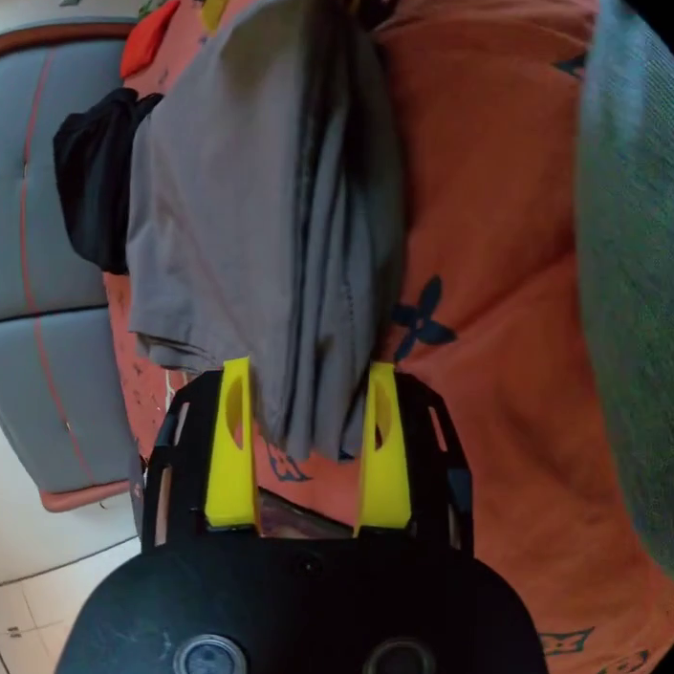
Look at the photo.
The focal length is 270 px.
For this image, determine the depth of the spot at (472, 326). Report lengths in inches. Leave out the unit.
Answer:
5.7
For this image, determine the depth of the spot at (463, 407). Report lengths in inches. Leave out the unit.
Answer:
6.0
For this image, determine the depth of the spot at (91, 366). Report lengths in inches. Leave out the unit.
Answer:
29.8
For this image, determine the depth of the spot at (93, 250). Report lengths in inches. Leave out the unit.
Answer:
15.6
For this image, determine the depth of the spot at (63, 410). Report lengths in inches. Leave out the unit.
Answer:
27.6
